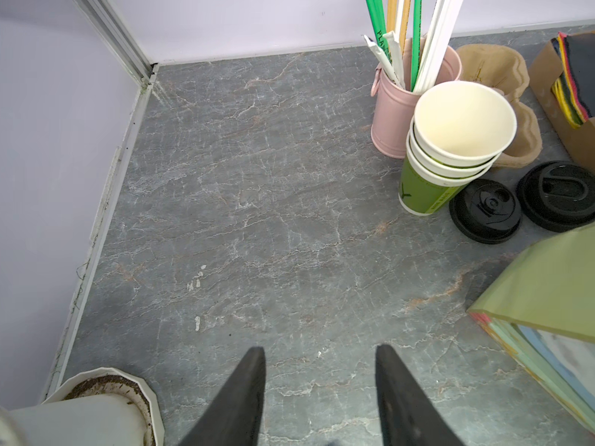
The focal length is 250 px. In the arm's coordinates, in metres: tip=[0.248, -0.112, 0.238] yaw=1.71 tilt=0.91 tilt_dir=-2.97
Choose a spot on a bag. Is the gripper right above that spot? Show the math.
Bag: at (590, 289)
Going straight down, the gripper lands at: (320, 353)
Gap right in the image ≈ 0.179 m
Gap up in the image ≈ 0.037 m
Image right, in the arm's axes = (cos(yaw), sin(yaw)) = (cos(1.71), sin(1.71)) = (-0.139, 0.990)
Image up, in the arm's axes = (-sin(yaw), cos(yaw)) = (-0.990, -0.139)
Move = gap right × image right + gap up × image up = 0.179 × (-0.139, 0.990) + 0.037 × (-0.990, -0.139) = (-0.062, 0.172) m
Goal = tip + move = (0.248, -0.112) + (-0.062, 0.172) = (0.186, 0.060) m
Length of the move = √((-0.062)² + 0.172²) = 0.183 m
Lined up (within 0.02 m)? 0.183 ≥ 0.02, so no
